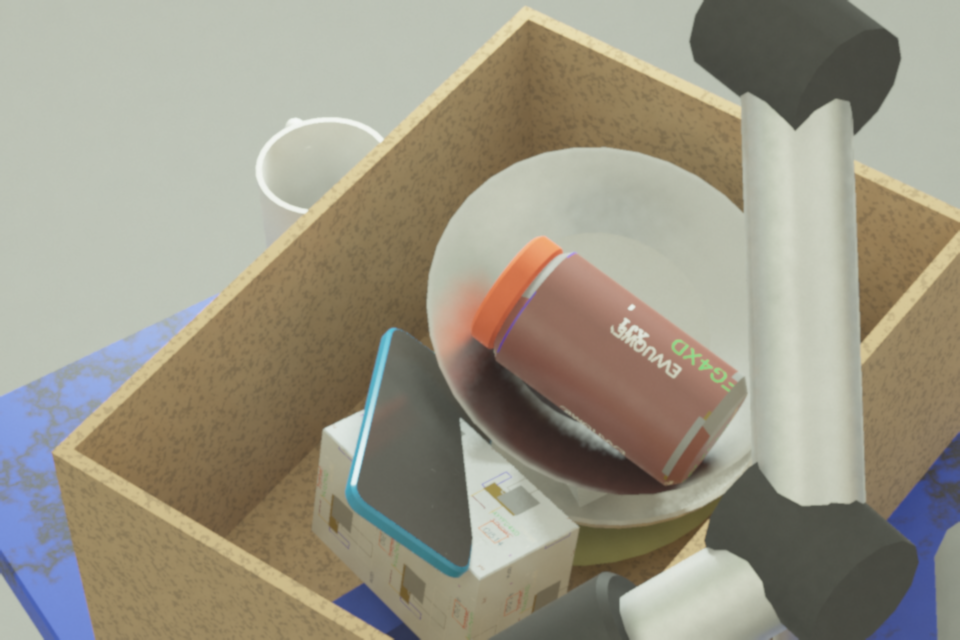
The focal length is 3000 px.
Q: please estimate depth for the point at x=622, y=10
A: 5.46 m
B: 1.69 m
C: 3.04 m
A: C
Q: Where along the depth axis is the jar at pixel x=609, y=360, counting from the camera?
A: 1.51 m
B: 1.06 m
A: A
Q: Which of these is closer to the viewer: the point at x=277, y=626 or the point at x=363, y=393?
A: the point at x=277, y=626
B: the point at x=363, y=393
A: A
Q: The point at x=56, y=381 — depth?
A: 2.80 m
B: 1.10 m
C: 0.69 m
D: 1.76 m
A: D
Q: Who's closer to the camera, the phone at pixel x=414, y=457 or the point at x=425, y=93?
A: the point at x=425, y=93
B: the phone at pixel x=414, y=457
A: B
